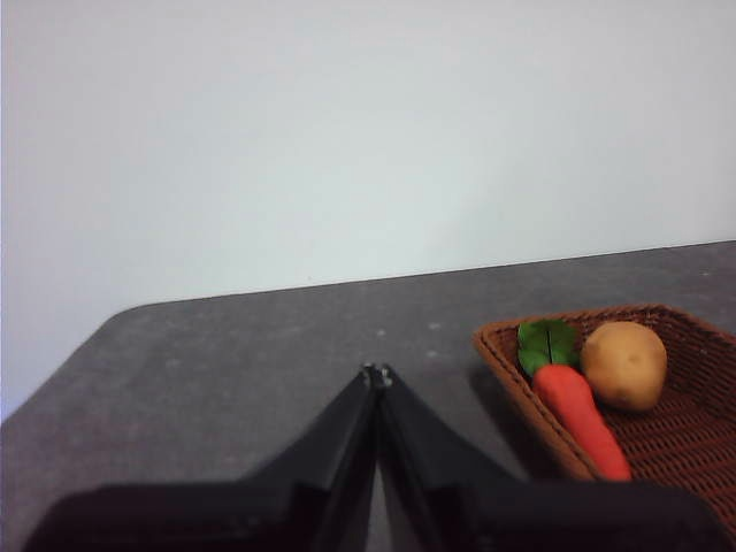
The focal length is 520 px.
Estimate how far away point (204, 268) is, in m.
0.754
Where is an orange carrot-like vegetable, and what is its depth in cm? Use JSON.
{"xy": [547, 355], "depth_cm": 42.9}
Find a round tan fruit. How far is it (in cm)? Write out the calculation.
Pixel: (622, 355)
Edge pixels: (623, 322), (623, 408)
Span in pixels = 408 − 322 = 86 px
Actual span ≈ 7.0 cm
Distance = focal length × actual span ÷ span in pixels = 520 × 7.0 ÷ 86 = 42.3 cm
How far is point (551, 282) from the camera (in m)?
0.727
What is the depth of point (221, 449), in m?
0.422
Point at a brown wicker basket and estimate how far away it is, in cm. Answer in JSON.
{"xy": [681, 443], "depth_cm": 37.1}
